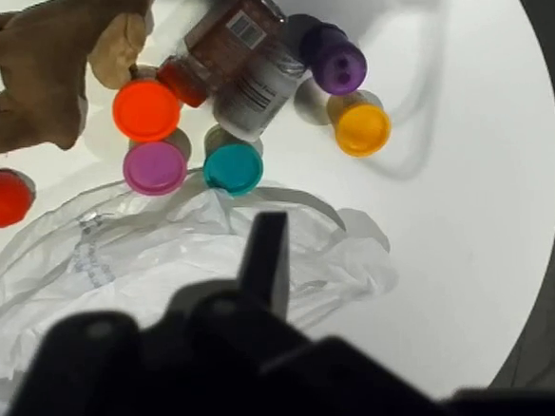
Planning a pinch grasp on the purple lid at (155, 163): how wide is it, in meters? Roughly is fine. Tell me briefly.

I'd say 0.05 meters.

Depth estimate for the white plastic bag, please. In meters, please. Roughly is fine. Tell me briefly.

Its depth is about 0.59 meters.

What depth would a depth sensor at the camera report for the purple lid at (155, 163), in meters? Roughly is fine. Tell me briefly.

0.55 meters from the camera.

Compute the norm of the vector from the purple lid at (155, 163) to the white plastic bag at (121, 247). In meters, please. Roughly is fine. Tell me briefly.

They're about 0.09 meters apart.

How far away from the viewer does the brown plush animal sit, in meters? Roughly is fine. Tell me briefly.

Its depth is about 0.50 meters.

